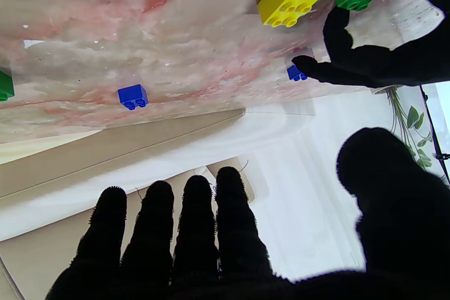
Which direction would be a mistaken instruction for sliding from the offset blue brick @ [132, 94] over to the plant in this image, right or left?
left
Is there more horizontal room between the plant and the right edge of the photo than between it and the left edge?
no
If a flash went off at the camera, which object would its light reach first, the plant or the offset blue brick @ [132, 94]?
the offset blue brick
